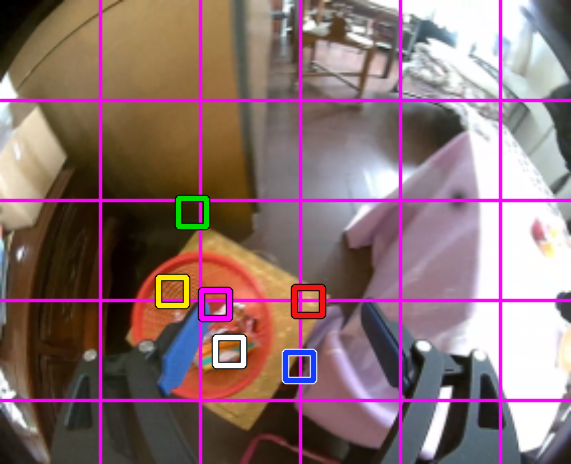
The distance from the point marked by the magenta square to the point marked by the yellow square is 120 millimeters.
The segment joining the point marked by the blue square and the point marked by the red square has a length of 200 millimeters.
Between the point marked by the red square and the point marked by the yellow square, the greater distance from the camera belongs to the point marked by the red square.
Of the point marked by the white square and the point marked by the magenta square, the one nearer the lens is the point marked by the white square.
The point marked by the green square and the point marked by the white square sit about 409 millimeters from each other.
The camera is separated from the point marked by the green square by 580 millimeters.
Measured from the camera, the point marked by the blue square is 505 millimeters away.
